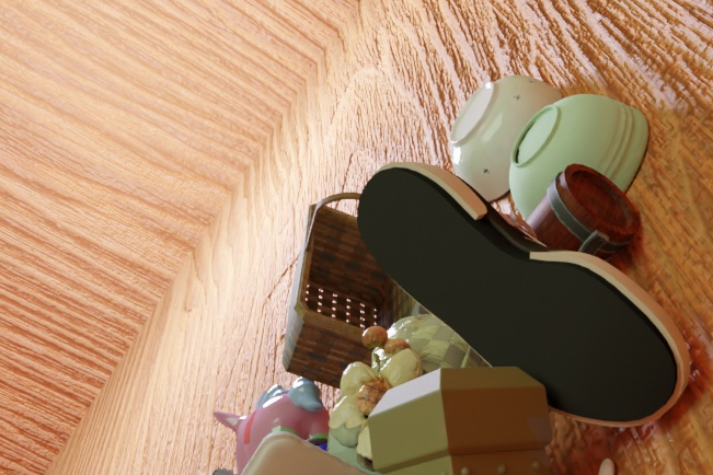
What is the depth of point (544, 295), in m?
0.700
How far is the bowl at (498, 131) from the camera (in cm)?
114.3
